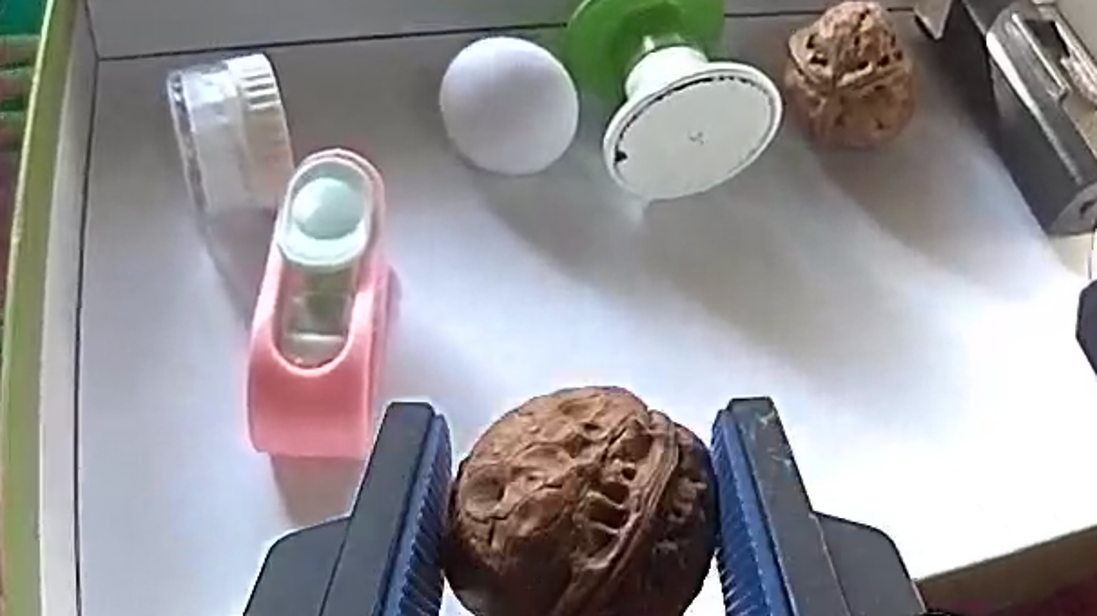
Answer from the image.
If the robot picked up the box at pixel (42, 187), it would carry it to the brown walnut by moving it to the right in the frame.
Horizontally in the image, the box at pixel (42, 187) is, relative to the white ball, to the left.
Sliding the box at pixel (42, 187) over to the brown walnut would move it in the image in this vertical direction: down.
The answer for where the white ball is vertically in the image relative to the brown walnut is up.
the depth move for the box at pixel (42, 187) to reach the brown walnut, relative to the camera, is closer
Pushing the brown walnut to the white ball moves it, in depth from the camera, farther
